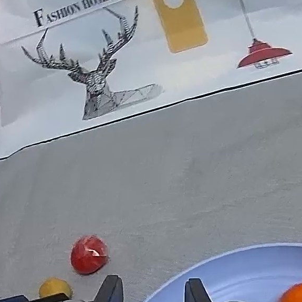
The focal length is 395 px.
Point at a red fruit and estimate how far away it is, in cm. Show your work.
Pixel: (89, 254)
Edge pixels: (86, 235), (91, 274)
Size in the image = √((91 - 86)² + (274 - 235)²) = 39 px
Actual size ≈ 3.4 cm
Distance = focal length · actual size / size in the image = 395 · 3.4 / 39 = 34.4 cm
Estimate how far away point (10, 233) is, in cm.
41.1
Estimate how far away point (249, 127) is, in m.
0.416
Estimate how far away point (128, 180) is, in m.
0.418
